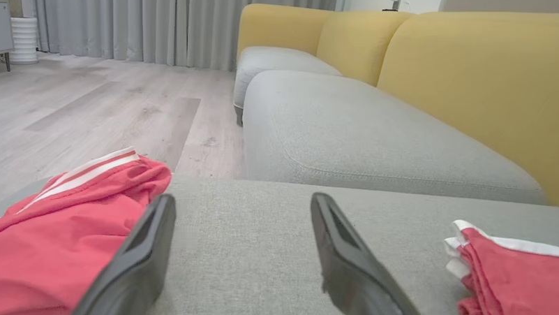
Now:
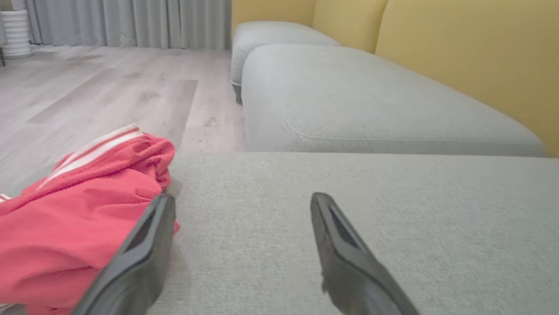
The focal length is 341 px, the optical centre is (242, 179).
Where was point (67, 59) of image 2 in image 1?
[72, 69]
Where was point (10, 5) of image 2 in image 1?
[21, 12]
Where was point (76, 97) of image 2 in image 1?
[77, 107]
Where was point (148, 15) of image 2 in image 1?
[157, 32]
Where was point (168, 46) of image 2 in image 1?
[173, 63]
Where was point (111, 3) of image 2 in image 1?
[121, 18]
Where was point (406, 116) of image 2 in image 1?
[407, 153]
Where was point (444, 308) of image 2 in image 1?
out of view
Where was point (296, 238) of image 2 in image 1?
[292, 281]
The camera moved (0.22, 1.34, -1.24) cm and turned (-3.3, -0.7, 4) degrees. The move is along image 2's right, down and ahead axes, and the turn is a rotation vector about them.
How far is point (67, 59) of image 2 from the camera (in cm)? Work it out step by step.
Match in image 1: (72, 69)
Lens distortion: small
Corrected for the turn = (72, 69) rotated by (3.3, 0.7, -4) degrees = (66, 60)
Parallax in x = 66 − 67 = -1 px, too small to triangulate
Estimated depth ≈ 287.7 cm
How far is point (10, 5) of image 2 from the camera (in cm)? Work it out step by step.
Match in image 1: (21, 12)
Lens distortion: too large to triangulate
Estimated depth ≈ 278.2 cm
